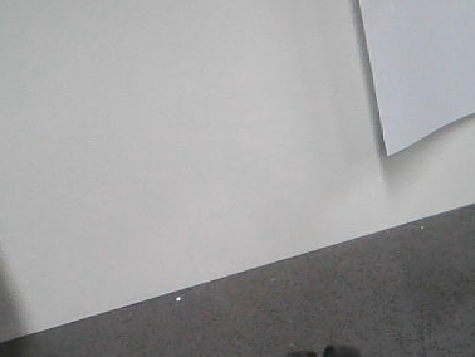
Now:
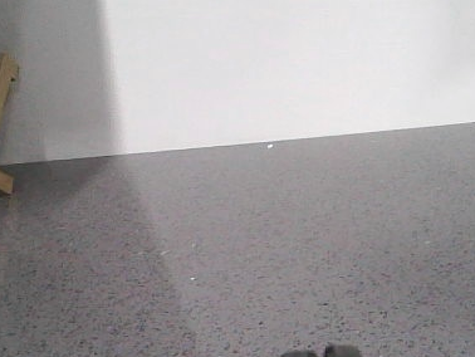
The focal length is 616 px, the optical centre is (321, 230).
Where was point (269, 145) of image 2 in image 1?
[177, 294]
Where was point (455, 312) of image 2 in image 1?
out of view
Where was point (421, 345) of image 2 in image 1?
out of view
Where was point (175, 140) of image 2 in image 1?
[83, 308]
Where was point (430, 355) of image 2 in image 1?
out of view
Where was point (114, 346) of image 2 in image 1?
out of view
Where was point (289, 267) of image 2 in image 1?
out of view
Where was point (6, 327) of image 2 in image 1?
out of view
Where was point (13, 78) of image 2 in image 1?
out of view
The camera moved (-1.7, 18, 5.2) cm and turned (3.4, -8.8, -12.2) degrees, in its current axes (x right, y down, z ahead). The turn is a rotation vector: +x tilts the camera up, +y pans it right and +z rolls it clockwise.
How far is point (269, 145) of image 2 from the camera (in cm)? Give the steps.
Match in image 1: (177, 294)
Lens distortion: small
Corrected for the turn = (177, 294) rotated by (-3.4, 8.8, 12.2) degrees = (259, 307)
Shift in y = 307 - 145 = 162 px
Pixels from centre = 307 - 230 = 77 px
Depth = (focal length · move down - pixels from centre · move ahead) / shift = (616 · 18 - 77 · 5.2) / 162 = (11088 - 400.4) / 162 = 10687.6 / 162 = 66.0 cm
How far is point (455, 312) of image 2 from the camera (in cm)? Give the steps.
Match in image 1: out of view, so can't triangulate
Depth by eye ≈ 32.9 cm
